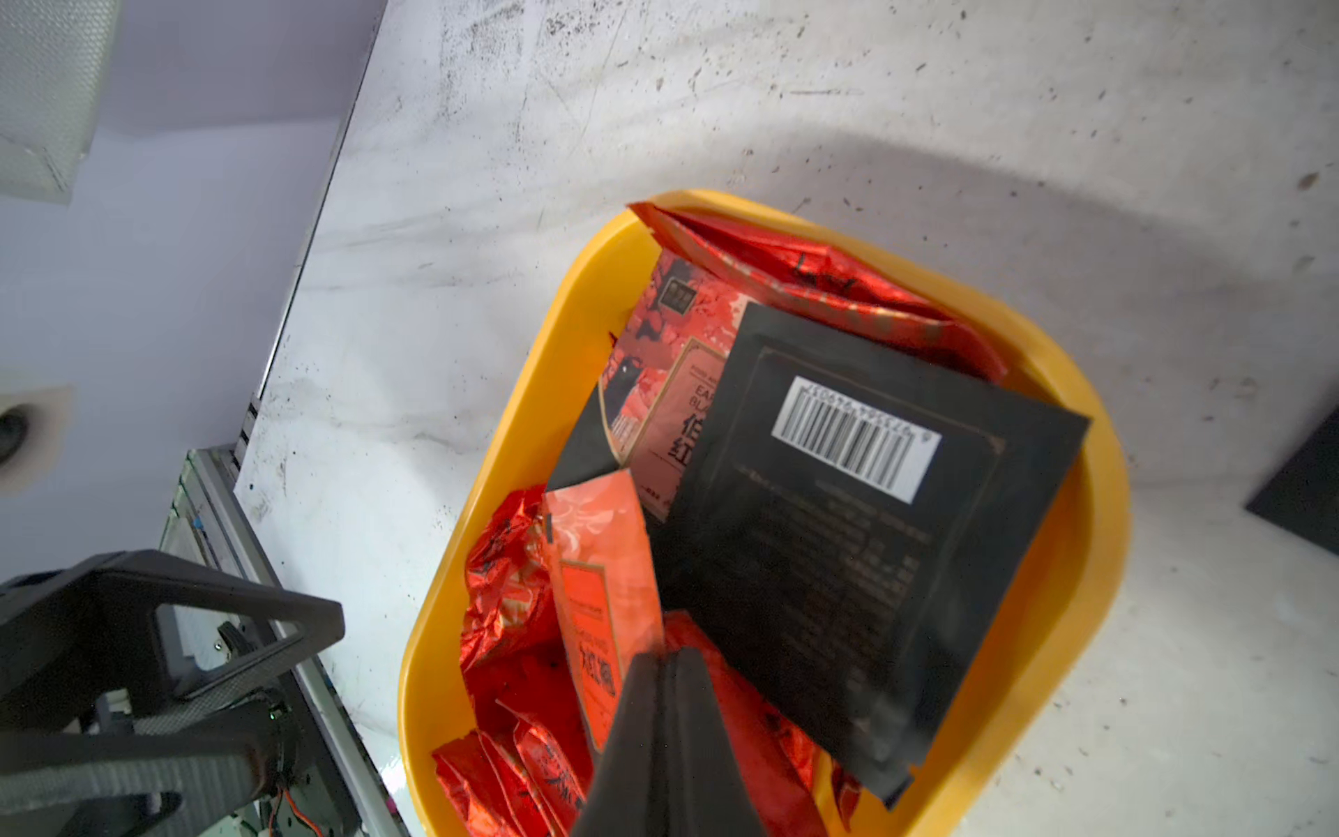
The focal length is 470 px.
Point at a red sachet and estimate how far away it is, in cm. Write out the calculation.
Position in the image: (797, 274)
Edge pixels: (640, 219), (987, 341)
Size in pixels = sqrt((987 - 640)**2 + (341 - 219)**2) = 368 px
Actual size ~ 9.4 cm
Distance = focal length * actual size / size in pixels = 470 * 9.4 / 368 = 12.0 cm
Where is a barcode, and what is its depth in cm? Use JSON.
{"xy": [881, 448], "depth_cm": 11.0}
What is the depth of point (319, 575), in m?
0.360
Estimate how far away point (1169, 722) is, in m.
0.130
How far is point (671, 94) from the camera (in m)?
0.228
